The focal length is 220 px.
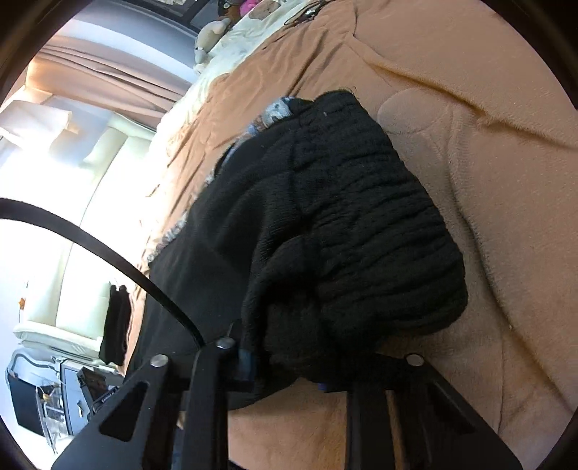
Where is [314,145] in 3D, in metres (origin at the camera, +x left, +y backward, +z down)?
(-0.014, -0.109, -0.051)

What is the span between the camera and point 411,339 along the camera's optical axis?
0.100 meters

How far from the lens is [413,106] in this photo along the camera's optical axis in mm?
123

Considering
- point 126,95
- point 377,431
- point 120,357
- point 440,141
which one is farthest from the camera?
point 126,95

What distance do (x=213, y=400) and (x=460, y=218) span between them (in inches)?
5.24

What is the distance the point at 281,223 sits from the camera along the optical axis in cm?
9.7

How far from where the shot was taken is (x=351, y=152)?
0.326 ft

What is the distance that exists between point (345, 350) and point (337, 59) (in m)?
0.296

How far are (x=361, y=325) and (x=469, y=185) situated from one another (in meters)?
0.094

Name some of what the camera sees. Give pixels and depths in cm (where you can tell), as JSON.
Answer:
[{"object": "black cable", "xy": [90, 239]}, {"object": "pants", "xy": [361, 235], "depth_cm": 8.4}, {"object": "brown blanket", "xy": [488, 181]}]

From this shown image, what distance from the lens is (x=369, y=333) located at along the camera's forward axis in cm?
7.5

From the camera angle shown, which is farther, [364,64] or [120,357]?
[120,357]

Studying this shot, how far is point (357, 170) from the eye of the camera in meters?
0.095

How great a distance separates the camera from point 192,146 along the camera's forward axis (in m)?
0.582

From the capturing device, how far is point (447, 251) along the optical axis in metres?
0.070

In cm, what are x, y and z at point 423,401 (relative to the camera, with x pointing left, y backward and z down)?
(-4.0, -4.7, 4.6)

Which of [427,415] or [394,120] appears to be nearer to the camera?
[427,415]

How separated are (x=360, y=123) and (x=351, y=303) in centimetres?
9.2
